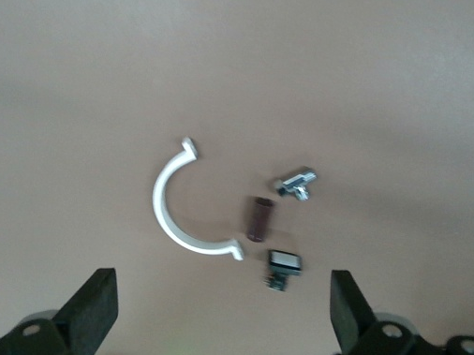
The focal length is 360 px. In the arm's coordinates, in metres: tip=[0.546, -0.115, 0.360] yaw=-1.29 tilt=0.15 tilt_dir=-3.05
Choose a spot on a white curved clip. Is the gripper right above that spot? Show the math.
White curved clip: at (160, 199)
Where the gripper would land: (246, 135)
Error right in the picture ≈ -0.127 m
Error up in the picture ≈ -0.091 m
Picture right, in the arm's axes = (cos(yaw), sin(yaw)) = (cos(-1.29), sin(-1.29)) = (0.277, -0.961)
Picture up, in the arm's axes = (-sin(yaw), cos(yaw)) = (0.961, 0.277)
Move = error right × picture right + error up × picture up = -0.127 × (0.277, -0.961) + (-0.091) × (0.961, 0.277) = (-0.123, 0.097) m
Target = tip + move = (0.546, -0.115) + (-0.123, 0.097) = (0.423, -0.018) m
Length of the move = √((-0.123)² + 0.097²) = 0.157 m
Lined up (within 0.02 m)? 0.157 ≥ 0.02, so no
